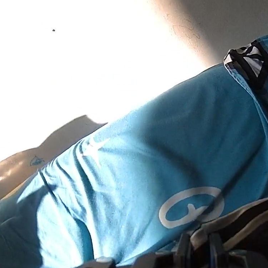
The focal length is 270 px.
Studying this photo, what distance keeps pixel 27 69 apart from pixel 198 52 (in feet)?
0.880

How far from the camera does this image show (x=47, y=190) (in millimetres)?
335

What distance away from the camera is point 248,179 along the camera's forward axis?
0.255m

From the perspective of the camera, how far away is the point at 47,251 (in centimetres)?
33.2

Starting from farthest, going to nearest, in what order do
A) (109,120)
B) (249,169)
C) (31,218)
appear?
(109,120) > (31,218) > (249,169)

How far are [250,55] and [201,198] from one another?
0.169 metres

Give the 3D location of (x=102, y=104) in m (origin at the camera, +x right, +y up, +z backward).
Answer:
(-0.047, 0.043, -0.391)

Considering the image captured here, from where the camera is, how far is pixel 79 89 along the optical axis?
39.5cm

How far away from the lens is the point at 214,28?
34.2 cm

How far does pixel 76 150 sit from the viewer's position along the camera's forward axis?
0.336 m

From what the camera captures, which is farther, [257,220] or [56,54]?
[56,54]

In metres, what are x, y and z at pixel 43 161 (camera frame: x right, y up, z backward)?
(-0.150, -0.040, -0.423)

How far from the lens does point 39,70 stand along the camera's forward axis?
0.405 m

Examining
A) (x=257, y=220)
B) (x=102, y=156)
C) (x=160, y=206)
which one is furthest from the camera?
(x=102, y=156)

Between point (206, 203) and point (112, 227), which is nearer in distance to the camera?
point (206, 203)

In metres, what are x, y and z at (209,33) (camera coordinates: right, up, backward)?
(0.097, 0.142, -0.344)

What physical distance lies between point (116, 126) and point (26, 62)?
0.213 meters

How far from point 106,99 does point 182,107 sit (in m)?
0.138

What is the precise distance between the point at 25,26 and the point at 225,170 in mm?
381

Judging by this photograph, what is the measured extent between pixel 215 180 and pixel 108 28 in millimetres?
263

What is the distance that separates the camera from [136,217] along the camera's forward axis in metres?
0.293

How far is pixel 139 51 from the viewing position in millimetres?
369
